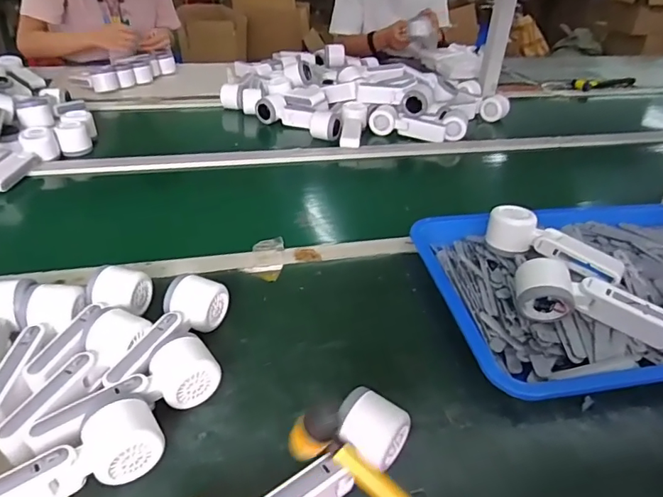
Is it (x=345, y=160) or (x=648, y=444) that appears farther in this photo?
(x=345, y=160)

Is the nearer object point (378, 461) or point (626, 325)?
point (378, 461)

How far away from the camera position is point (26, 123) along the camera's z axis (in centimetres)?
94.1

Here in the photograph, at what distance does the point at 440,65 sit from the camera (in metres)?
1.607

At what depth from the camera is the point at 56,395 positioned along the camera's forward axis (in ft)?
1.494

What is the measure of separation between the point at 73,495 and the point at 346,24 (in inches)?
74.22

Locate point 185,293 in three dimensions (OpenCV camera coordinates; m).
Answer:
(-0.165, 0.051, 0.560)

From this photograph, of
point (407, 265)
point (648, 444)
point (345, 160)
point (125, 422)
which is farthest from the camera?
point (345, 160)

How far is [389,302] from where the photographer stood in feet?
2.080

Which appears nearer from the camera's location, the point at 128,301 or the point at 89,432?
the point at 89,432

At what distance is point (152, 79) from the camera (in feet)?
4.615

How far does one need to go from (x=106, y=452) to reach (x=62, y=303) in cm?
20.2

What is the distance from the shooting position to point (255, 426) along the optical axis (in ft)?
1.565

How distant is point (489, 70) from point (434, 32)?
0.327m

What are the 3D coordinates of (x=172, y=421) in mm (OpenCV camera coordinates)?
(-154, 168, 481)

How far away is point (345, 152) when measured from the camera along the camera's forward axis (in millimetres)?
1038

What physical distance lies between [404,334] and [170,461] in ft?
0.931

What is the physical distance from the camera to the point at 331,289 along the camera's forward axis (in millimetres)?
654

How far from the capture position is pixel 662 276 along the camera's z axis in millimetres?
663

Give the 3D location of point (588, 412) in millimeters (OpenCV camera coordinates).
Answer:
(266, 170, 513)

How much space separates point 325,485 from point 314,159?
0.745 meters

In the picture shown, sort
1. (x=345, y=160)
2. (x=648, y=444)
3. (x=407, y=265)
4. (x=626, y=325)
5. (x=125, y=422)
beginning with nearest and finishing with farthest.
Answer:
1. (x=125, y=422)
2. (x=648, y=444)
3. (x=626, y=325)
4. (x=407, y=265)
5. (x=345, y=160)

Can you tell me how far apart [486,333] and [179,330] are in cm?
34.0
